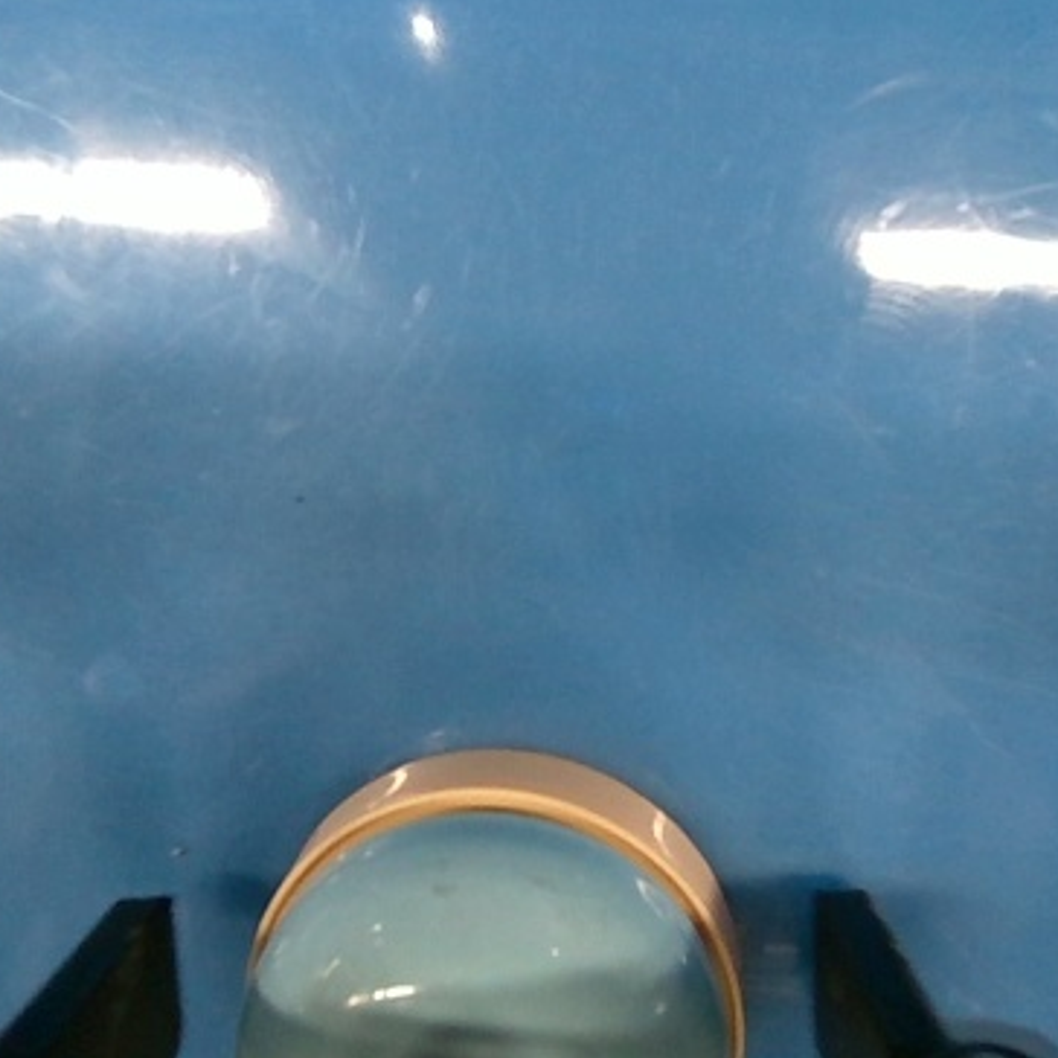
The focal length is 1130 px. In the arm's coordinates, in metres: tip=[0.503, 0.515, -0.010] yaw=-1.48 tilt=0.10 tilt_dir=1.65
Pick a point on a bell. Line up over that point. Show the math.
Bell: pixel (504, 896)
Spot straight below the gripper: (494, 916)
Gap right in the picture ≈ 0.008 m
Gap up in the picture ≈ 0.021 m
Picture right, in the arm's axes = (cos(yaw), sin(yaw)) = (cos(-1.48), sin(-1.48)) = (0.091, -0.996)
Picture up, in the arm's axes = (-sin(yaw), cos(yaw)) = (0.996, 0.091)
Move = gap right × picture right + gap up × picture up = 0.008 × (0.091, -0.996) + 0.021 × (0.996, 0.091) = (0.022, -0.006) m
Target = tip + move = (0.503, 0.515) + (0.022, -0.006) = (0.525, 0.509) m
Length of the move = √(0.022² + (-0.006)²) = 0.023 m
Already lined up (within 0.02 m)? 0.023 ≥ 0.02, so no
